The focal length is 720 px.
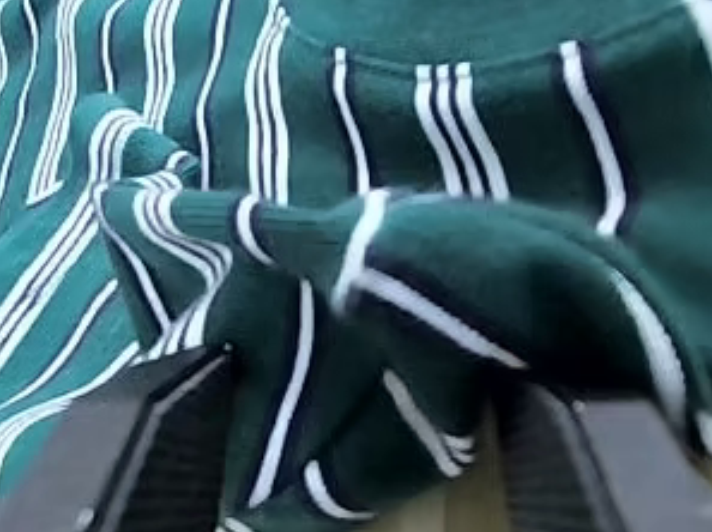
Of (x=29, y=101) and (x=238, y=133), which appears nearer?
(x=238, y=133)

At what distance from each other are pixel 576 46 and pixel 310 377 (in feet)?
0.195

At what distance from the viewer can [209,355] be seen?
3.78 inches

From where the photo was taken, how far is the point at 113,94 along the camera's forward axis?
19.0cm

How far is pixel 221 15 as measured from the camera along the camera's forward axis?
0.178 metres

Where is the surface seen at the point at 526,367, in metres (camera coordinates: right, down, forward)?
(0.020, 0.012, 0.084)

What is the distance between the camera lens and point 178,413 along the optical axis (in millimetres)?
79

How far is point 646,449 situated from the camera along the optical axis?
0.067 meters

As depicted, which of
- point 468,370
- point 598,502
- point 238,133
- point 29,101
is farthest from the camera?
point 29,101

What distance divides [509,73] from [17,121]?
16.6 cm

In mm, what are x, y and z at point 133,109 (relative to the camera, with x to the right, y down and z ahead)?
(-56, -39, 181)

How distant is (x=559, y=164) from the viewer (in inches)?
4.08

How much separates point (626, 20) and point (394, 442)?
0.067m

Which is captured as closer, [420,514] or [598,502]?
[598,502]

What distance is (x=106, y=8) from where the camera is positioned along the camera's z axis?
20.8cm

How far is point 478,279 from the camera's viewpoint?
8.2cm

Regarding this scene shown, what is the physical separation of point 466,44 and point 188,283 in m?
0.057

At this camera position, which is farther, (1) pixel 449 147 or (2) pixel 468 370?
(1) pixel 449 147

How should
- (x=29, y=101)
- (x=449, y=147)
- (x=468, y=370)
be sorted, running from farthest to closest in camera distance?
(x=29, y=101) → (x=449, y=147) → (x=468, y=370)

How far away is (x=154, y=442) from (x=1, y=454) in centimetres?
9.2

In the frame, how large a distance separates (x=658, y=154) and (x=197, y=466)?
0.235 ft

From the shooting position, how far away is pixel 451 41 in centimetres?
11.4

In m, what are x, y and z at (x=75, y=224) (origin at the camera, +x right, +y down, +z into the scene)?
(-0.067, -0.010, 0.173)
